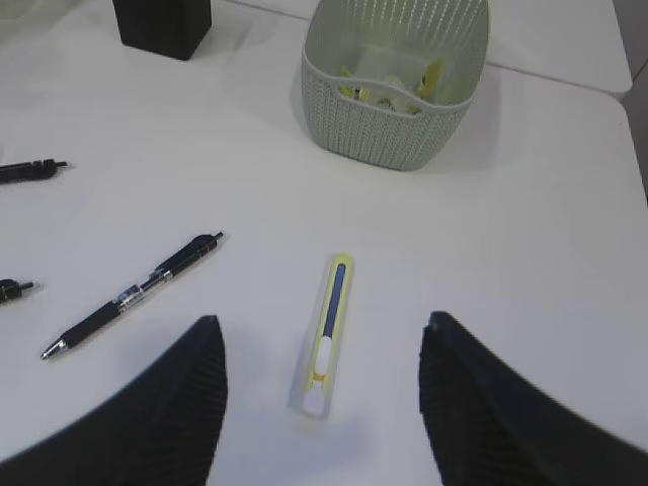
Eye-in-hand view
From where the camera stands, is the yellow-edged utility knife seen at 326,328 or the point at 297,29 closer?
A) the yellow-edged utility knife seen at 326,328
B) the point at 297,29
A) the yellow-edged utility knife seen at 326,328
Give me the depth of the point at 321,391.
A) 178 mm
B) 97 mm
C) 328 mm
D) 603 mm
C) 328 mm
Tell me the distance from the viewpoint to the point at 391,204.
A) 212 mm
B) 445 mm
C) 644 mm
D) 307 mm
B) 445 mm
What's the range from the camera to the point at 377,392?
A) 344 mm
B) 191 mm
A) 344 mm
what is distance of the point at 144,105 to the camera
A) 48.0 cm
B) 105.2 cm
A) 48.0 cm
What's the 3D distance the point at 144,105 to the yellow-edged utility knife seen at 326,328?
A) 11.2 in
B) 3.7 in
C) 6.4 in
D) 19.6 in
A) 11.2 in
